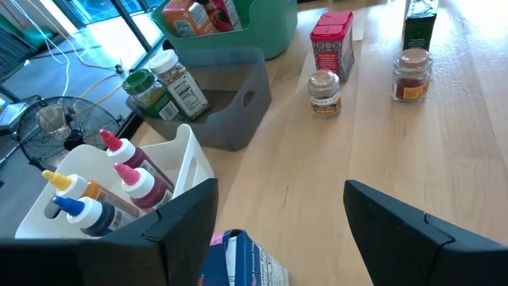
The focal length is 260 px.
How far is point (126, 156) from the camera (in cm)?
28.8
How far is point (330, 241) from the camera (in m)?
0.25
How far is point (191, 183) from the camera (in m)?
0.28
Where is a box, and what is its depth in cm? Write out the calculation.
Pixel: (427, 12)
Edges: (405, 22), (433, 26)
Span in the image = √((433 - 405)² + (26 - 22)²) = 28 px
True span ≈ 3.2 cm
Distance from the camera = focal length · true span / span in the image = 260 · 3.2 / 28 = 29.7 cm
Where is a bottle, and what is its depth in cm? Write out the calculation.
Pixel: (94, 215)
Edges: (82, 232), (97, 202)
Span in the image = √((97 - 82)² + (232 - 202)²) = 34 px
True span ≈ 3.1 cm
Distance from the camera = focal length · true span / span in the image = 260 · 3.1 / 34 = 23.7 cm
